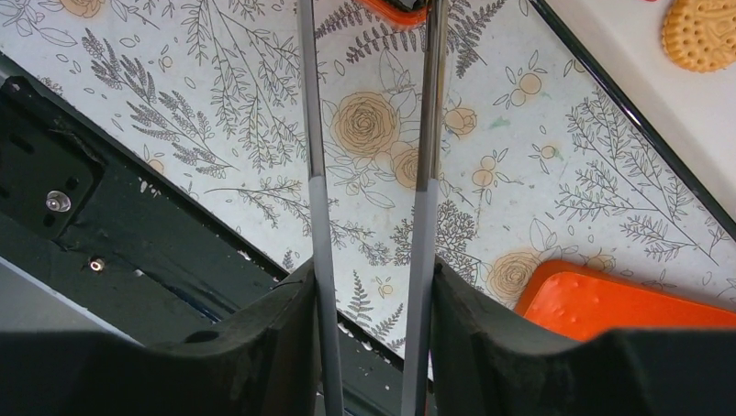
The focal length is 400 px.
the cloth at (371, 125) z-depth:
24.1 cm
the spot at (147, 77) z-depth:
23.8 cm
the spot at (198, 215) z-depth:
27.1 cm
